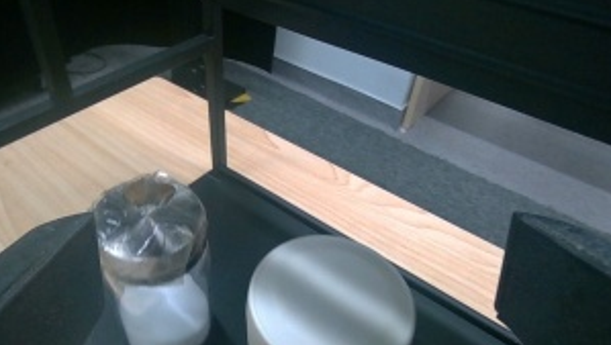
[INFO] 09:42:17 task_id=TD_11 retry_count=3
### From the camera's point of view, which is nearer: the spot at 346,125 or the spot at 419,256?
The spot at 419,256.

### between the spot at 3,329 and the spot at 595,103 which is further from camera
The spot at 595,103.

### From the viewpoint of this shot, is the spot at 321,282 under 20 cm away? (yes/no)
Yes.

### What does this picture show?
It shows two containers, one with a shiny clear-wrapped top and one with a smooth pale round top, on a dark surface with wood-grain surfaces behind them.

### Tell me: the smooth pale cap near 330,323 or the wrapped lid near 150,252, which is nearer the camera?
The smooth pale cap.

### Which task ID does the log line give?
The log line gives the task ID TD_11.

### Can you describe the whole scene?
Two containers stand in the foreground on a dark surface, between dark gripper parts at the left and right edges. Dark frame bars cross the view, with a light wood-grain surface behind them. Grey carpet and a pale panel can be seen further back.

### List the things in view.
Two containers, dark gripper parts, dark frame bars, wood-grain surface, grey carpet, pale panel

